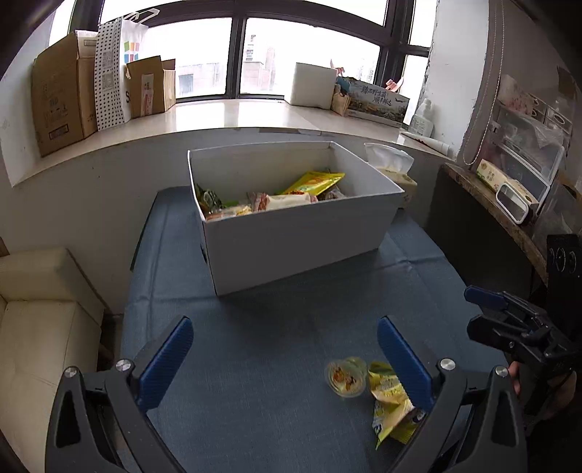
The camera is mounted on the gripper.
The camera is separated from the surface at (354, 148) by 49.6 centimetres.
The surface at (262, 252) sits 25.2 centimetres from the camera.
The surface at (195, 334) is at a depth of 23.3 centimetres.
